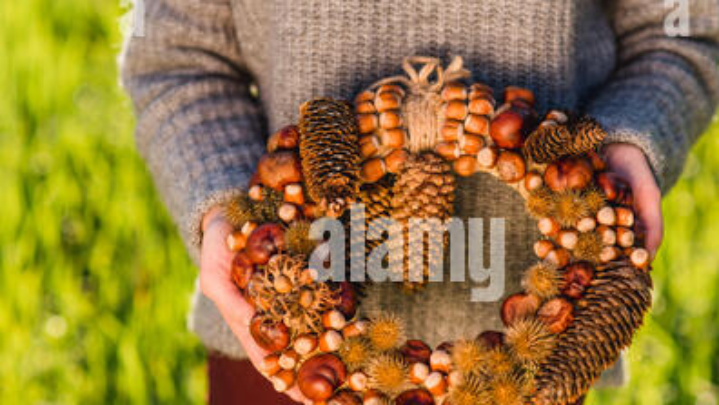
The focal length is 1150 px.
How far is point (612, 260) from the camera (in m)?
0.866
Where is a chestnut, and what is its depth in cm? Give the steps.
Location: (320, 376)
Edge pixels: (304, 393), (338, 358)
Span in the image = √((338 − 304)² + (393 − 358)²) = 49 px
Actual span ≈ 3.6 cm
Depth = focal length × actual span / span in the image = 1150 × 3.6 / 49 = 84.5 cm
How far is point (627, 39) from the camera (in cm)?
104.8
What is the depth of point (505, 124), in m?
0.881
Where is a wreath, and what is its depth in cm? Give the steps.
Location: (402, 187)
Edge pixels: (231, 202), (641, 322)
Span in the image = √((641 − 231)² + (322 − 202)²) = 427 px
Actual span ≈ 31.8 cm
Depth = focal length × actual span / span in the image = 1150 × 31.8 / 427 = 85.6 cm
